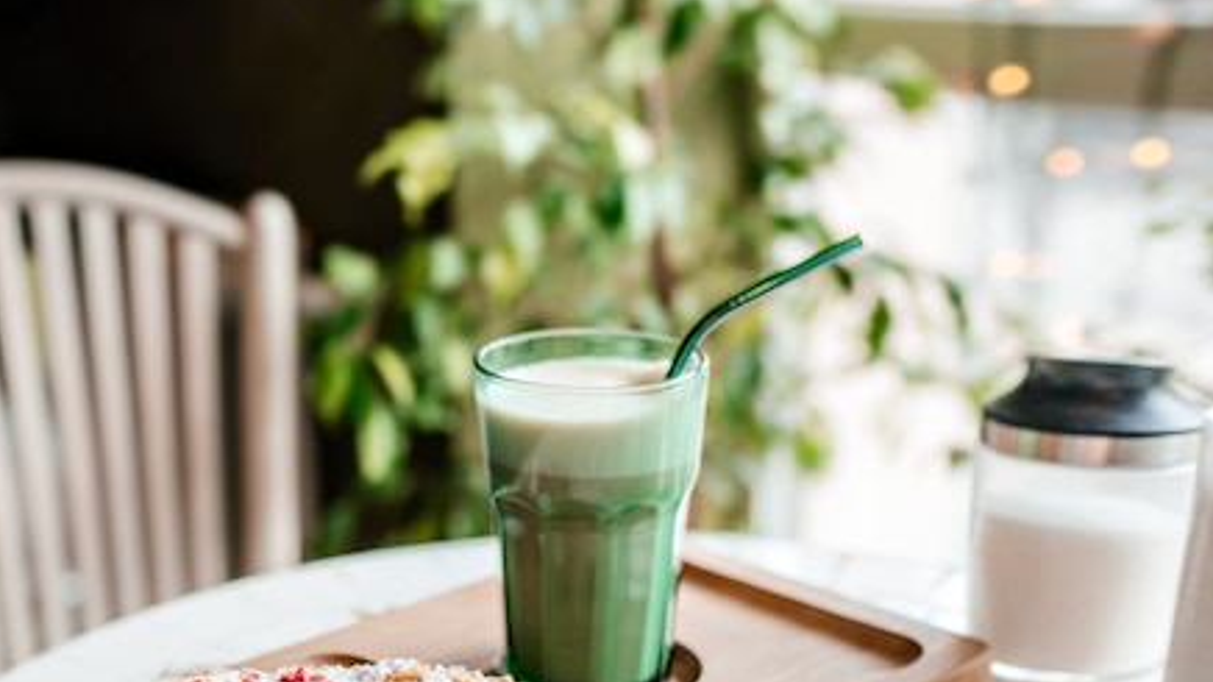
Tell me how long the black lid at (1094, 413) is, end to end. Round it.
3 inches.
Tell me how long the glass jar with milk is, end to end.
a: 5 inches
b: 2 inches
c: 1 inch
a: 5 inches
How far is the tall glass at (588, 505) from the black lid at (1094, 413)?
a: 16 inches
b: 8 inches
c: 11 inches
b: 8 inches
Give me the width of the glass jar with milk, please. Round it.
3 inches.
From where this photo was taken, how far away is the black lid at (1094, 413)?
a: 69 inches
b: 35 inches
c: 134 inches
b: 35 inches
